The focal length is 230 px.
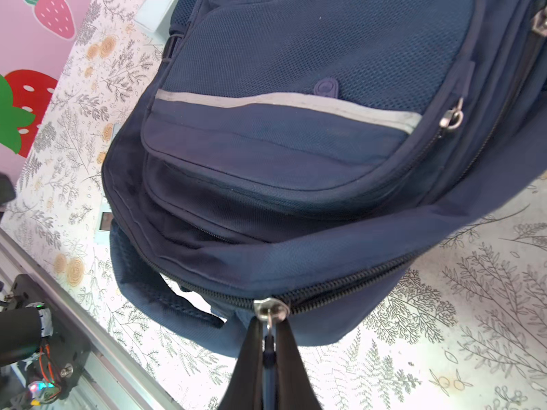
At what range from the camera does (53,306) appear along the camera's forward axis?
325 millimetres

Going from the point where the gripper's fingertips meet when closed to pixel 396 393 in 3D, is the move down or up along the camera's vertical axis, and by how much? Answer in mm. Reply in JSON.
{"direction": "down", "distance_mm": 89}

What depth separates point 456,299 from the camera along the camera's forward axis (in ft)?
0.587

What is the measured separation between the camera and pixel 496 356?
16.7cm

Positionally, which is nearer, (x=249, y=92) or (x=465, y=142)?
(x=465, y=142)

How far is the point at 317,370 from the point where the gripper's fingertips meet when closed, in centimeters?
14.5

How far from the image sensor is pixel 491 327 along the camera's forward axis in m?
0.170

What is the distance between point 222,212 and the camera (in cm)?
12.8

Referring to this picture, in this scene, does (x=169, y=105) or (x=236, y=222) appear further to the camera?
(x=169, y=105)

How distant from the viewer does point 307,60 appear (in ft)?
0.396

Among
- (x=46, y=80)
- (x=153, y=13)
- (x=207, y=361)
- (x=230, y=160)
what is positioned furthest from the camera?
(x=46, y=80)

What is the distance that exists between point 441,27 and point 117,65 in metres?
0.459

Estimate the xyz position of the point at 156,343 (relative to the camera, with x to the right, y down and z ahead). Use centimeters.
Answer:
(-13.6, 15.0, 26.8)

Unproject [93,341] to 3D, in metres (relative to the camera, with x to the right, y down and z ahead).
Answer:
(-0.236, 0.167, 0.300)

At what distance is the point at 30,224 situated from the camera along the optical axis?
392 millimetres

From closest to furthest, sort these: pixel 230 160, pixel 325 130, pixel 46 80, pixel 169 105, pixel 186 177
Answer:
1. pixel 325 130
2. pixel 230 160
3. pixel 186 177
4. pixel 169 105
5. pixel 46 80

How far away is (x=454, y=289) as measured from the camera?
180mm

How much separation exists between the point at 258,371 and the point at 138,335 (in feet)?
0.930

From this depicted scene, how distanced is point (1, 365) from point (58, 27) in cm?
56.8

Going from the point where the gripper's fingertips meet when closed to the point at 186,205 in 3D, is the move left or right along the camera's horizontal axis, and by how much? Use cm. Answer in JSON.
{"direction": "left", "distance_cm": 5.0}

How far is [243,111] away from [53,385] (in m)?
0.398

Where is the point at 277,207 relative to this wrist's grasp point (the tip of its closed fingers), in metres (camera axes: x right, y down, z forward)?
(0.004, -0.047, 0.018)

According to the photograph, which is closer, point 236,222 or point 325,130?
point 325,130

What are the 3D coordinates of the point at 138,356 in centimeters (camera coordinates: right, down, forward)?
(-16.0, 16.8, 27.4)

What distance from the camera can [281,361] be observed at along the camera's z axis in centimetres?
7.0

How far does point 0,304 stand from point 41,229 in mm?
117

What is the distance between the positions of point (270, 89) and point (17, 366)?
442 millimetres
